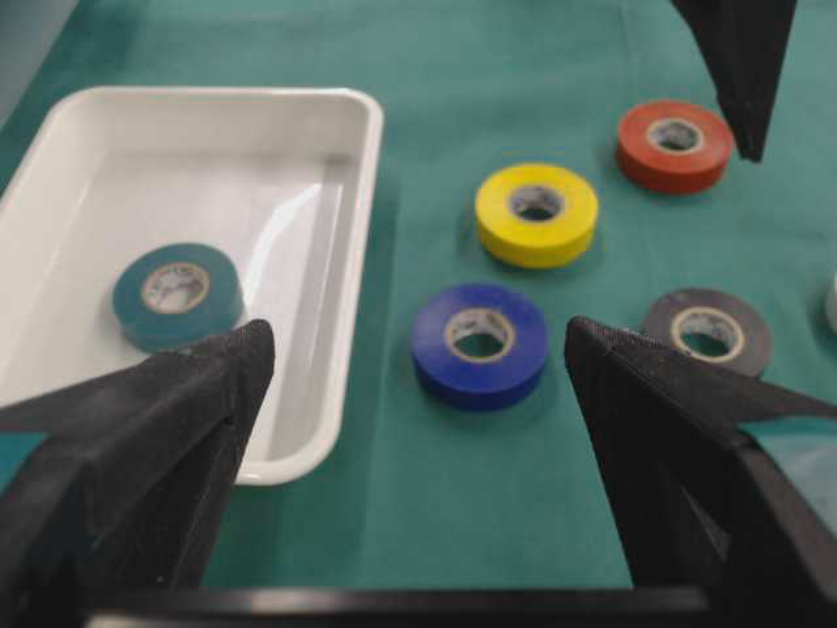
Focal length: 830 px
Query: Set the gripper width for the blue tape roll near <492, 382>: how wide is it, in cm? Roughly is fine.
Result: Just about 7 cm.
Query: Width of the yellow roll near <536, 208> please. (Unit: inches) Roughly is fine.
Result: That'd be about 3 in.
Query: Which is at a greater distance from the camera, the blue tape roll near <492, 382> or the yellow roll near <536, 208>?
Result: The yellow roll is further.
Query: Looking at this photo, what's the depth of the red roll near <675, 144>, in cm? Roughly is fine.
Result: 56 cm or so.
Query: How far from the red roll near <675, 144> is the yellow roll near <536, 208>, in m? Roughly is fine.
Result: Roughly 0.11 m in a straight line.
